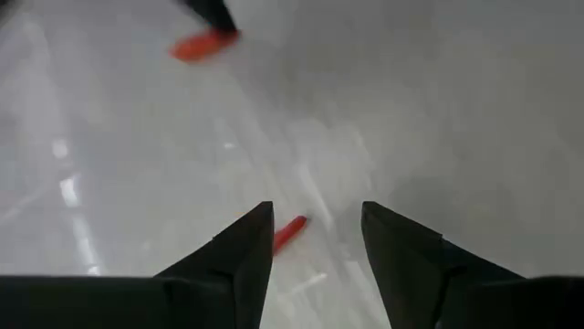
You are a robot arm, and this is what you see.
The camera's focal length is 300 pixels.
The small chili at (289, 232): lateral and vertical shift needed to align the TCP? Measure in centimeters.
Move 1.3 cm to the left and 4.9 cm down.
